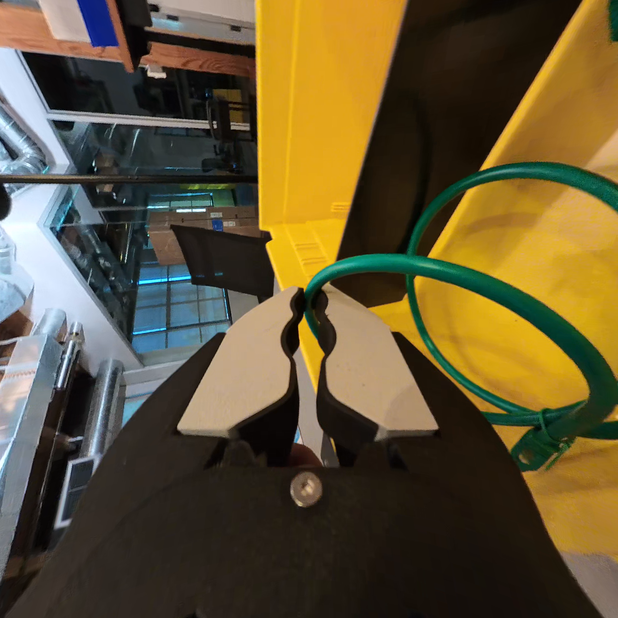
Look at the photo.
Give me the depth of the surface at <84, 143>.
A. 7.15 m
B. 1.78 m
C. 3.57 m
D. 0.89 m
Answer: C
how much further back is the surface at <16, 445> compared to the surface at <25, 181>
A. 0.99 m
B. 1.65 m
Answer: A
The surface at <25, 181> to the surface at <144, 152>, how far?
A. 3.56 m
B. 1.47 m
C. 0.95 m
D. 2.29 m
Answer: A
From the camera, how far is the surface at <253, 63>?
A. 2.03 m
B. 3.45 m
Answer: A
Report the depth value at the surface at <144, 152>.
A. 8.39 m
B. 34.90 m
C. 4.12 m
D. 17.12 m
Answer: C
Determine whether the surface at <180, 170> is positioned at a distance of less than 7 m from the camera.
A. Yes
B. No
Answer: A
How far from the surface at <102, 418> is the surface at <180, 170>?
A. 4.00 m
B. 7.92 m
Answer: A
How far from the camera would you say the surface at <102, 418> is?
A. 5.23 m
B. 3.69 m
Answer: B
